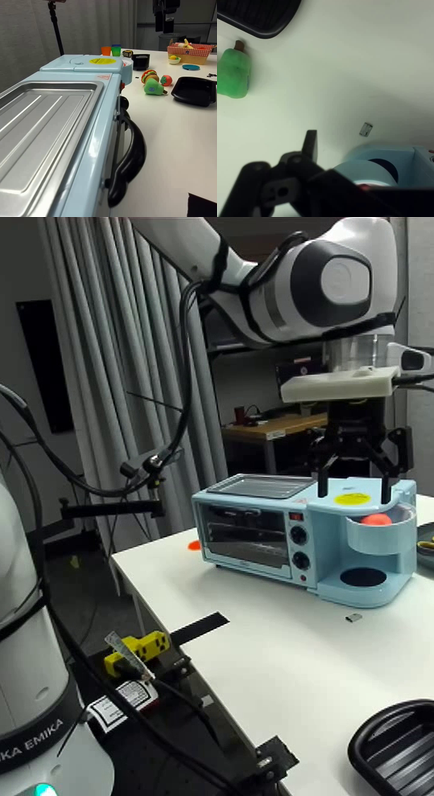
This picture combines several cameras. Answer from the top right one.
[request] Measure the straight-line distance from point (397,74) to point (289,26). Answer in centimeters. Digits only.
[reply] 21.2
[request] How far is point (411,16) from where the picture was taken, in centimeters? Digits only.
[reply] 38.3
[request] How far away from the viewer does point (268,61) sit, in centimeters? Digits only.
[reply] 39.8
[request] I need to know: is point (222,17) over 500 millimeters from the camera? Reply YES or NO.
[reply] NO
